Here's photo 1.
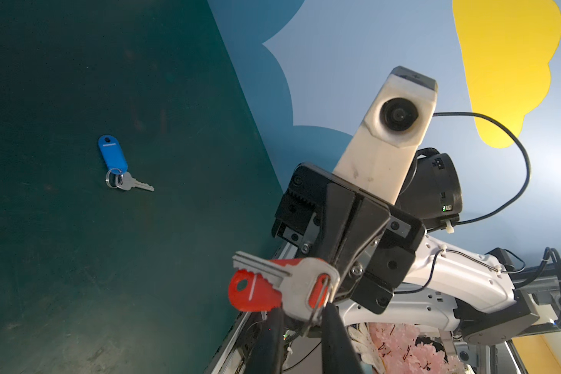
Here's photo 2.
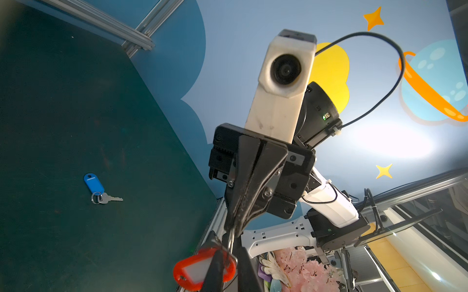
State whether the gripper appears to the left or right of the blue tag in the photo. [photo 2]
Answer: right
